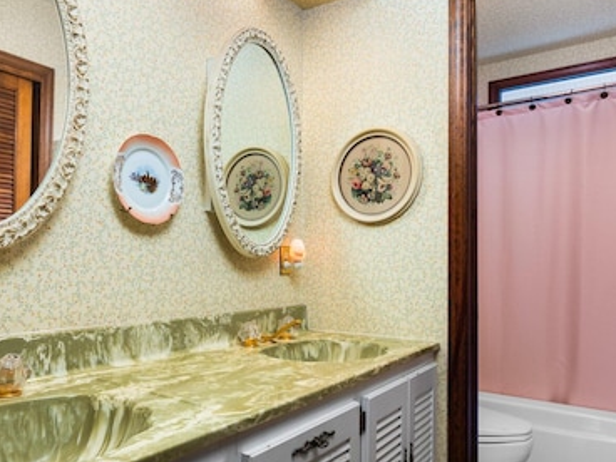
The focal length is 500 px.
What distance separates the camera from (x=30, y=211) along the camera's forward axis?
1167 millimetres

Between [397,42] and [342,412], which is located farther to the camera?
[397,42]

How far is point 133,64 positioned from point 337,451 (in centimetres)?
126

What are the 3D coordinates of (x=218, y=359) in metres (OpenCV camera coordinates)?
(-0.29, 0.41, 1.54)

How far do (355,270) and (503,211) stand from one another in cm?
144

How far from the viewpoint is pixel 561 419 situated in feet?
8.95

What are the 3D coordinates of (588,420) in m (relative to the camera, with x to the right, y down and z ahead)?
(1.44, 0.99, 2.67)

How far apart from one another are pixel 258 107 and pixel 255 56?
0.21m

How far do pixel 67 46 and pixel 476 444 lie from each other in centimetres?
189

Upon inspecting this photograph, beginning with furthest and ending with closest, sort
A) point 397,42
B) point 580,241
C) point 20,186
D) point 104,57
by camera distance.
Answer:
point 580,241, point 397,42, point 104,57, point 20,186

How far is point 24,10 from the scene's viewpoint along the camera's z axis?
120 cm

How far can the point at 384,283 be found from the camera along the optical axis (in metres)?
2.07

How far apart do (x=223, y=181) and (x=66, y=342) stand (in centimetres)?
79

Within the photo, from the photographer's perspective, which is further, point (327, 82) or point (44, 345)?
point (327, 82)

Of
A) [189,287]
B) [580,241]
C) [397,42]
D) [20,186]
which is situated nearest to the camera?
[20,186]

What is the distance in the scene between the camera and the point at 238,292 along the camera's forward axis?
1907 millimetres

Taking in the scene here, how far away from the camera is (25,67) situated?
1201 millimetres

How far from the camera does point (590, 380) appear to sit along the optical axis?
284cm

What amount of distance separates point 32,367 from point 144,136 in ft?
2.43

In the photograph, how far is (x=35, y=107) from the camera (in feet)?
3.95

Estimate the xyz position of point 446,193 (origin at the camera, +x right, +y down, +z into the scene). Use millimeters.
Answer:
(515, -138, 1956)

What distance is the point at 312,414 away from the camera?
47.3 inches
